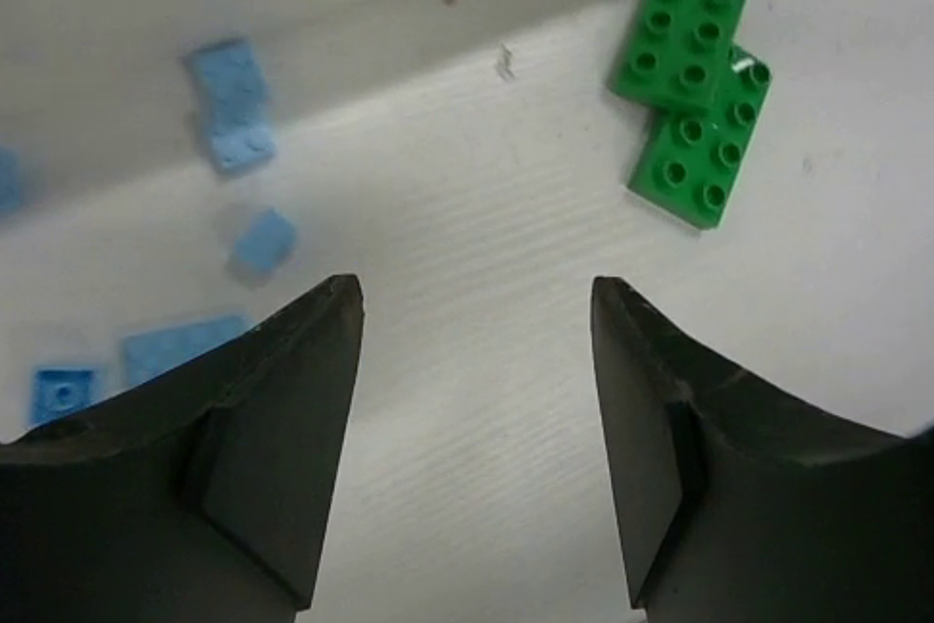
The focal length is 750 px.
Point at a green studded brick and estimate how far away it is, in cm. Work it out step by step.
Position in the image: (688, 170)
Edge pixels: (661, 114), (746, 149)
Size in pixels = sqrt((746 - 661)**2 + (149 - 114)**2) = 92 px
True size ~ 3.1 cm
Depth = focal length * true size / size in pixels = 750 * 3.1 / 92 = 25.3 cm
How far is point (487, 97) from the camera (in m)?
0.240
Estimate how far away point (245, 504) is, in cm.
8.6
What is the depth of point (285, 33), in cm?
22.2
